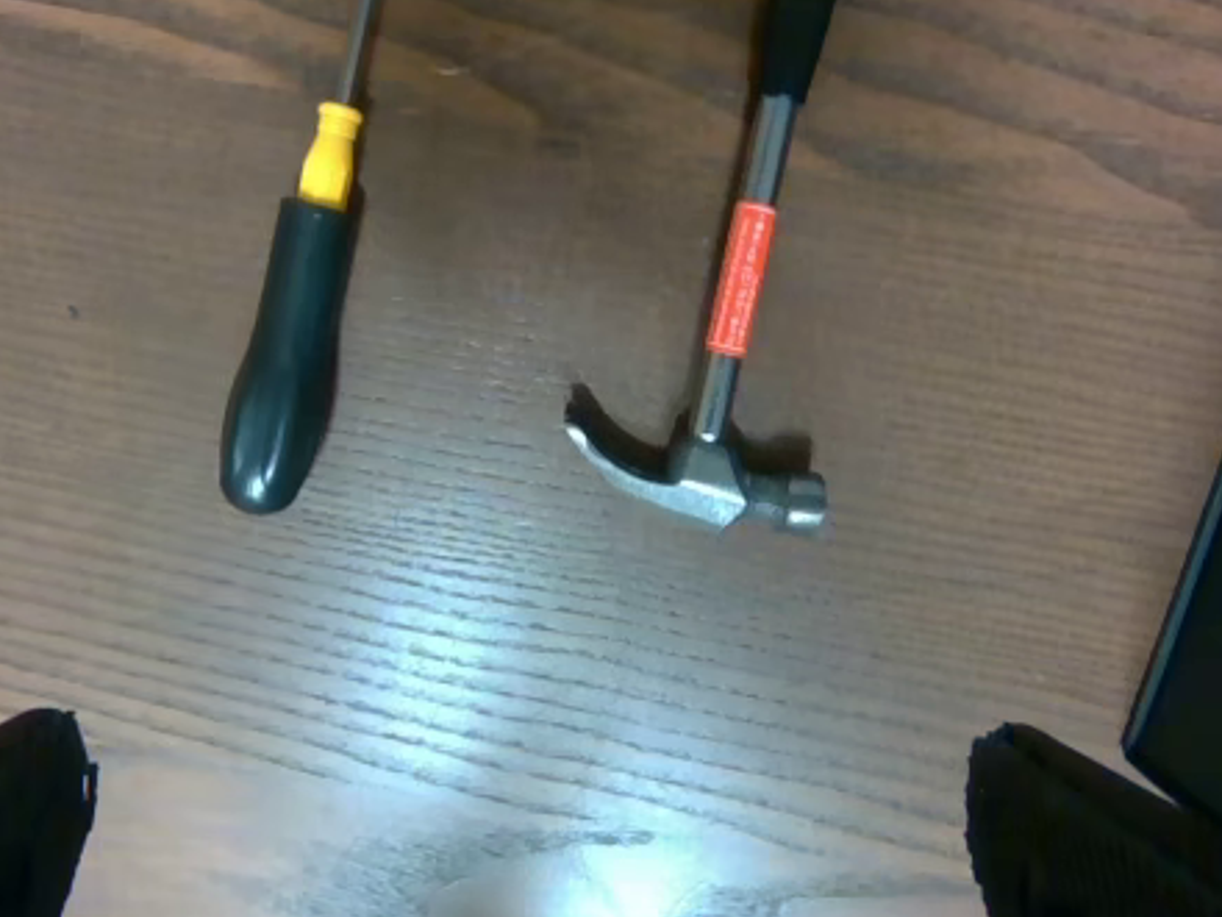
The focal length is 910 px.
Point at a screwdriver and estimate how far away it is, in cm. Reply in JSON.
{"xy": [281, 395], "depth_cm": 21.5}
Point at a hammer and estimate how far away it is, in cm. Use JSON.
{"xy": [695, 476], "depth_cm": 21.8}
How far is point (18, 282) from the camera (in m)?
0.23
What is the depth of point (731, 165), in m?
0.22
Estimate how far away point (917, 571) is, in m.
0.24
